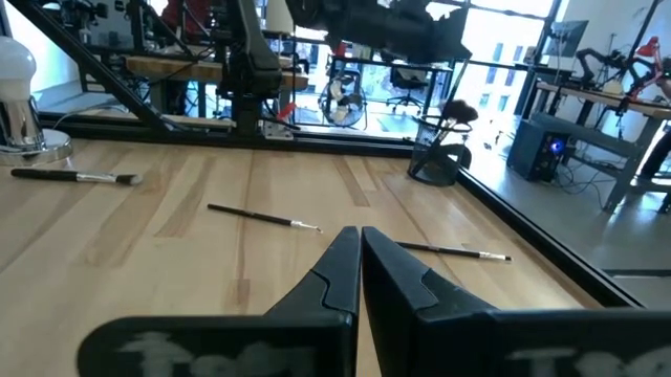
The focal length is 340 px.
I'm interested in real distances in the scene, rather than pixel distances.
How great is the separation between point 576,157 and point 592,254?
4.466 ft

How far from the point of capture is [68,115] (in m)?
0.581

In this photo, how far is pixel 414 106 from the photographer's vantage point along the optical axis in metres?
4.447

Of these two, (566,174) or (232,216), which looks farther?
(566,174)

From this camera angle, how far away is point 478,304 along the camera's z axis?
61mm

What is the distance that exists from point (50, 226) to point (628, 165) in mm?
3370

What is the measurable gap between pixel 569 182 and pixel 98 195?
3.632 metres

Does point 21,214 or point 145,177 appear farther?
point 145,177

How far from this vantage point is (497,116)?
167.84 inches

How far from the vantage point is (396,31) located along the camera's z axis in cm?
44.8

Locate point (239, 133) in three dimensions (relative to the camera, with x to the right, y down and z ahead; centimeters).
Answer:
(-16.8, -9.3, 61.0)

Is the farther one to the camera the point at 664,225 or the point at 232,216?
the point at 664,225

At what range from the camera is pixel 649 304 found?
1683 mm

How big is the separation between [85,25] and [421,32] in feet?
5.537

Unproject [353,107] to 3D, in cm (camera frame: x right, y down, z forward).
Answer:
(22.8, -88.0, 384.4)

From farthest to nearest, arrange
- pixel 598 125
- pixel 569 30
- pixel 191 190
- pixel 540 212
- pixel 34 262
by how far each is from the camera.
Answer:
pixel 569 30
pixel 598 125
pixel 540 212
pixel 191 190
pixel 34 262

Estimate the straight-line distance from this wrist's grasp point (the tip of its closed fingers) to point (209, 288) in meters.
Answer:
0.222

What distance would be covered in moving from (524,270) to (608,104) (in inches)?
124.12

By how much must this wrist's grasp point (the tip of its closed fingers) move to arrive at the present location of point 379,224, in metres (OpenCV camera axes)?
(0.045, 0.030, 0.311)

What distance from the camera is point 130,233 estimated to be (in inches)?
13.46

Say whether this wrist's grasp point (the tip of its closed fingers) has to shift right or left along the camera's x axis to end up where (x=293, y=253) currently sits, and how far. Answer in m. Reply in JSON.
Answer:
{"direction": "left", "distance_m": 0.051}

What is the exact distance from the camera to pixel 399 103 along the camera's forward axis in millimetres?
4331

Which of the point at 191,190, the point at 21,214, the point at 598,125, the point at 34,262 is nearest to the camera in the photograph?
the point at 34,262

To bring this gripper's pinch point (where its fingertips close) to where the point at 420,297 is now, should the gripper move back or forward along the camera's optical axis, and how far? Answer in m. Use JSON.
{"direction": "back", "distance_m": 0.046}

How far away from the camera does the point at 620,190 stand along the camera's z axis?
2612 millimetres

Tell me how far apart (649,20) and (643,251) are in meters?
2.235

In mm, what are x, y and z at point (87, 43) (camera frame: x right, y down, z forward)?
(-1110, -641, 1523)
